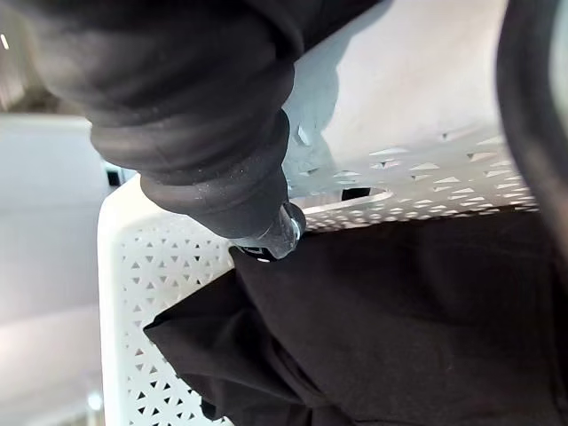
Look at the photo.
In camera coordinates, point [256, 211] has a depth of 75 mm.
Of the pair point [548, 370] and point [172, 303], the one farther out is point [172, 303].
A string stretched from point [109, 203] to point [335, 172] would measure 147 mm.
